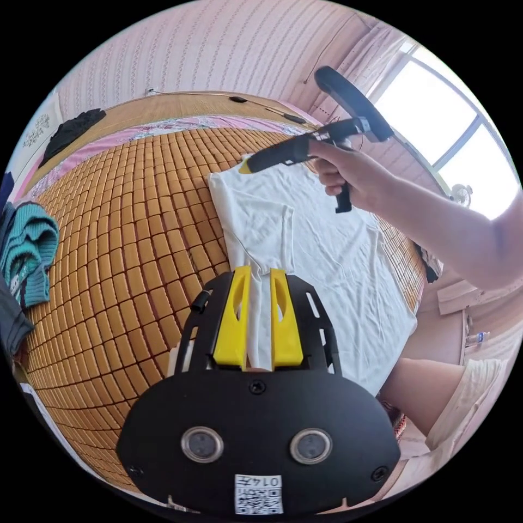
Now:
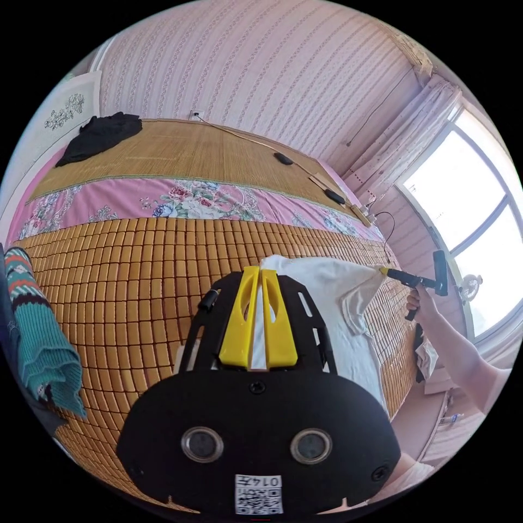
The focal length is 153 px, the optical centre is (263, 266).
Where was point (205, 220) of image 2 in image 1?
[168, 134]
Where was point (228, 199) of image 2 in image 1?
[186, 122]
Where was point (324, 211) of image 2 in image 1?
[283, 125]
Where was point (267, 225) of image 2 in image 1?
[222, 129]
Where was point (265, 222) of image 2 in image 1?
[220, 127]
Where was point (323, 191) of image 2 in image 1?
[282, 115]
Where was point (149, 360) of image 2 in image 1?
[115, 207]
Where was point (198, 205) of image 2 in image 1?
[161, 129]
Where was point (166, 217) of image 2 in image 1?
[137, 140]
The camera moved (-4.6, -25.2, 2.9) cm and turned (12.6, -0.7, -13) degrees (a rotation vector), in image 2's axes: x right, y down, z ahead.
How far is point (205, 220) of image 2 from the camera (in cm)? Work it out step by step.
Match in image 1: (168, 134)
Lens distortion: too large to triangulate
Depth by eye ≈ 34.3 cm
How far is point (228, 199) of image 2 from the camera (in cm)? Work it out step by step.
Match in image 1: (186, 122)
Lens distortion: too large to triangulate
Depth by eye ≈ 41.3 cm
